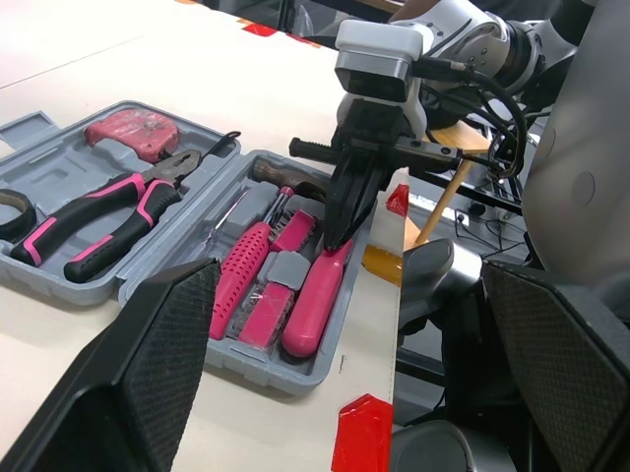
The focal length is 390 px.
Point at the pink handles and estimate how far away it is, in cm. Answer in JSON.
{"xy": [310, 295], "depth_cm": 23.7}
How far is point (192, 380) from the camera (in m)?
0.081
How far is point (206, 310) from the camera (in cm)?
9.2
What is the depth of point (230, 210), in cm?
28.4
